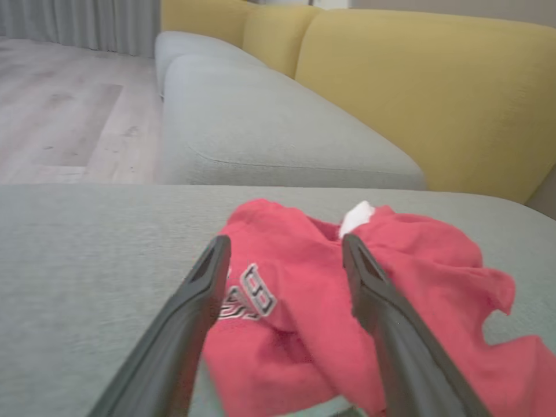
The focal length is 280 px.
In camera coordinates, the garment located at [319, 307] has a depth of 12.5 centimetres.
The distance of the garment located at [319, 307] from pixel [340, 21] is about 129.2 centimetres.
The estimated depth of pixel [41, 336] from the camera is 13.4 centimetres.
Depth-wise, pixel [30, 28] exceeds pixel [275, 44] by 88.5 centimetres.
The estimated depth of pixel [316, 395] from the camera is 10.9 centimetres.
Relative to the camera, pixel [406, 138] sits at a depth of 77.9 centimetres.
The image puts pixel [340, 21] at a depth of 112.8 centimetres.
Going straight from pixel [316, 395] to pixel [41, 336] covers 13.4 centimetres.
